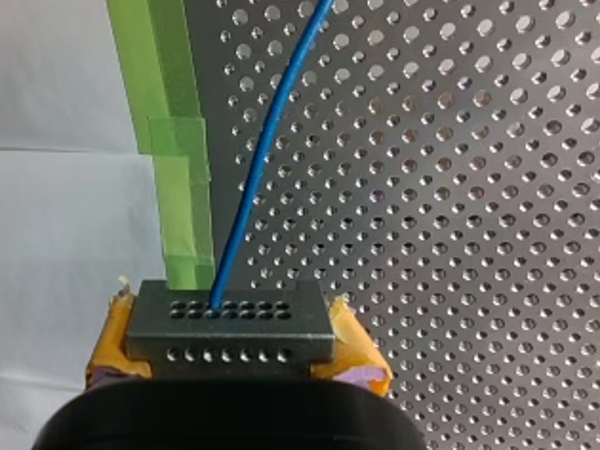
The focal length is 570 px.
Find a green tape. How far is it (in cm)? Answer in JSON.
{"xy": [147, 14], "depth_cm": 36.4}
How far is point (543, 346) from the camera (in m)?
0.406
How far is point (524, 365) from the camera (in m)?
0.416
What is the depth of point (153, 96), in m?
0.387
